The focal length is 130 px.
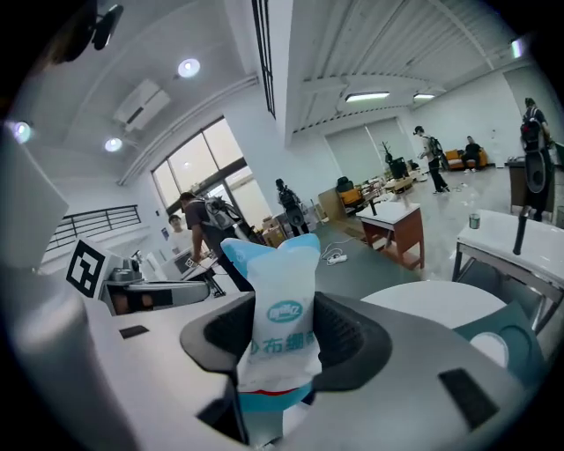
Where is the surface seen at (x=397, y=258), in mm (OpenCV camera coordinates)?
(1279, 342, 1253)

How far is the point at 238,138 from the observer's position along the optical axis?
12.168ft

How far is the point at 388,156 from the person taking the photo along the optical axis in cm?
348.4

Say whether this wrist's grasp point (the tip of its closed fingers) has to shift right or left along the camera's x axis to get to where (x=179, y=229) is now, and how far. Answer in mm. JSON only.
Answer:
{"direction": "left", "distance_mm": 1959}

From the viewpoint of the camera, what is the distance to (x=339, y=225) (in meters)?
3.189

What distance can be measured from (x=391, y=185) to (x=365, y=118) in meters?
2.613

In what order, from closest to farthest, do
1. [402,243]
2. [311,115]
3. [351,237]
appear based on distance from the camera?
[402,243] < [351,237] < [311,115]

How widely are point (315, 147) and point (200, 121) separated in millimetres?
4048

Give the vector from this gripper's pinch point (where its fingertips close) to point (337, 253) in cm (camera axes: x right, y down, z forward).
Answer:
(75.5, 30.3, 173.7)

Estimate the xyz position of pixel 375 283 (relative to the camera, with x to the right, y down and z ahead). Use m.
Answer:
(0.879, 0.530, 1.103)

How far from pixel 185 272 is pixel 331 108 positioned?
467.8 cm

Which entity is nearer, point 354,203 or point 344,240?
point 344,240

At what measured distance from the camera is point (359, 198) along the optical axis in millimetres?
3665

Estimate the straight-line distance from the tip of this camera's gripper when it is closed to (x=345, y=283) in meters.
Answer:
1.469

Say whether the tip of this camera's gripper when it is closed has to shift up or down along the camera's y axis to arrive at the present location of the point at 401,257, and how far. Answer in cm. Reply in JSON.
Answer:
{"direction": "down", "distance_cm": 23.9}

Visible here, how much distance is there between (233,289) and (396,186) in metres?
5.048

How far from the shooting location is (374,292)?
1020 millimetres

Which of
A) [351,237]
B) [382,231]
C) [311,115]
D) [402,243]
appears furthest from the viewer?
[311,115]

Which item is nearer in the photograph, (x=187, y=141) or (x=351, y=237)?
(x=351, y=237)

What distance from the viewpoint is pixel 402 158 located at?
3.377m

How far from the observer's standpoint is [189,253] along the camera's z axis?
60.62 inches

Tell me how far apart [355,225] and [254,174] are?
322.1 cm

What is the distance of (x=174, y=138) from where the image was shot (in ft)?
11.156

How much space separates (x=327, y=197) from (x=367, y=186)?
5.124 feet

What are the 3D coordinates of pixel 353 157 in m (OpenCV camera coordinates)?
(2.305, -2.407, 3.904)

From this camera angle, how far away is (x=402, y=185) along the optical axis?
3.269 meters

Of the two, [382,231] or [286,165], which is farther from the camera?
[286,165]
